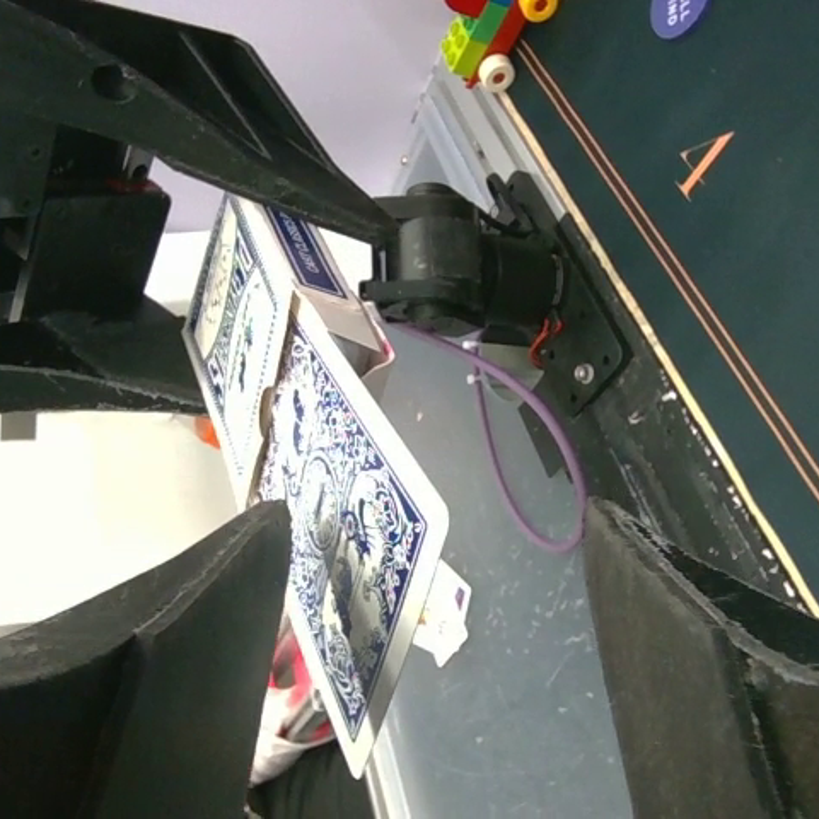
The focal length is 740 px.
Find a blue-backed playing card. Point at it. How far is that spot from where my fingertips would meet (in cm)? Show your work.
Where the fingertips would meet: pixel (428, 551), depth ≈ 14.8 cm
Blue-backed playing card: pixel (342, 470), depth ≈ 14.4 cm
Forward = object depth − fingertip depth = 14.4 − 14.8 = -0.4 cm
Right of the fingertips ≈ -1.7 cm
Down from the fingertips ≈ -1.6 cm
Distance = √(forward² + right² + down²) = √((-0.4)² + (-1.7)² + (-1.6)²) = 2.4 cm
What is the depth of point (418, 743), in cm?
71.0
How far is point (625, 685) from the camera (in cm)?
11.5
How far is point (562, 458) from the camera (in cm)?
53.2
